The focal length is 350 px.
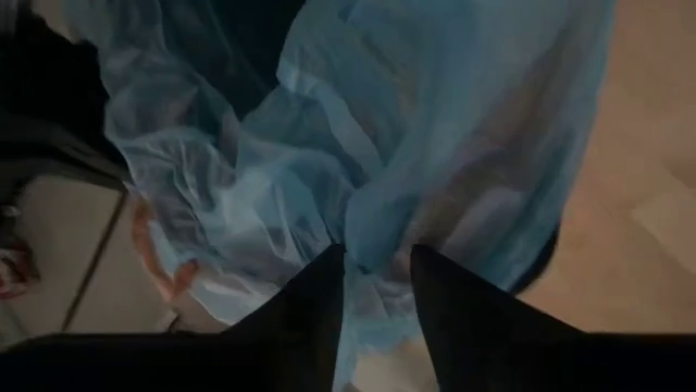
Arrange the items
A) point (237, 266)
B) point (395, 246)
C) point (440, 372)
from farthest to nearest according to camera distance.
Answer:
point (237, 266) → point (395, 246) → point (440, 372)

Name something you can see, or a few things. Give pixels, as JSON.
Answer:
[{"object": "blue film", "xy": [374, 277]}]

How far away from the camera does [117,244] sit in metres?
2.34

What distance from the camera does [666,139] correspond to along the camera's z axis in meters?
0.29

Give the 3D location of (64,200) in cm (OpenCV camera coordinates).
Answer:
(-208.8, 1.2, 254.3)

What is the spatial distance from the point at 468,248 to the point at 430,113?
0.133 ft

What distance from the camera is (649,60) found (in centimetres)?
28.8

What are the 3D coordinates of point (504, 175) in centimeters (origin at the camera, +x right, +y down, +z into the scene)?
(4.4, -0.7, 10.1)

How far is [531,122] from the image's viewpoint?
0.10 m

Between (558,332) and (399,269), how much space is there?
2.16 inches

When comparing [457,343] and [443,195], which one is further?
[443,195]

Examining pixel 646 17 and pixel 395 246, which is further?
pixel 646 17

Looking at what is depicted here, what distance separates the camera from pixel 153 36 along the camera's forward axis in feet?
0.48

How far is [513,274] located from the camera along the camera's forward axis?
10.2 centimetres

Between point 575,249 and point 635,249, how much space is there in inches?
1.86

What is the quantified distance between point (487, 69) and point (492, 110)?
0.01m

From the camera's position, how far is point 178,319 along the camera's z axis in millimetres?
2191

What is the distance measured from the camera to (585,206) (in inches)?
13.11
